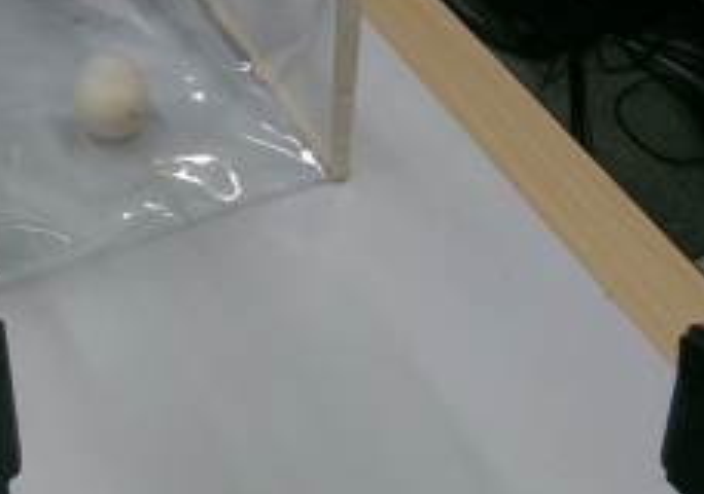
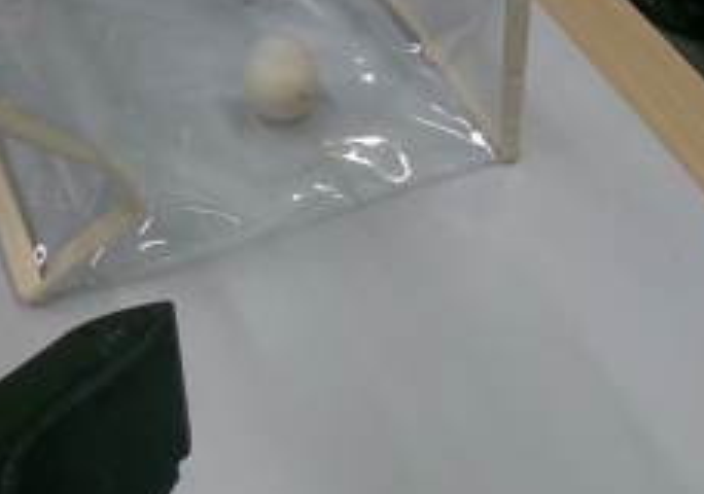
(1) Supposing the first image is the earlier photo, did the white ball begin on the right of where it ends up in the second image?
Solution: no
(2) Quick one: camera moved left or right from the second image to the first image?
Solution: right
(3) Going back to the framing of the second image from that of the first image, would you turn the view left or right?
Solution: left
